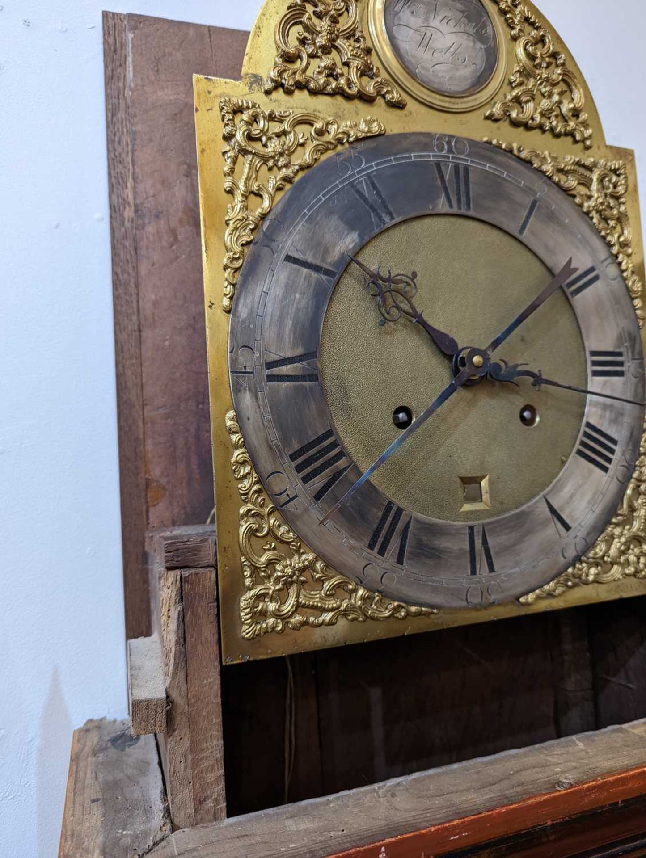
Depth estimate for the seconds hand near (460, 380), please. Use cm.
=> roughly 52.7 centimetres
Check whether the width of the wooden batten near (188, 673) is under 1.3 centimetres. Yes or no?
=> no
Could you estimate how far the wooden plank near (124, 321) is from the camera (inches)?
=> roughly 22.8 inches
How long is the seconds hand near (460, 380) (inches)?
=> roughly 8.0 inches
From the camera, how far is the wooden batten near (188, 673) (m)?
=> roughly 0.457 metres
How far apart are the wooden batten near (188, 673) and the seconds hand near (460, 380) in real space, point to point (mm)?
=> roughly 215 millimetres
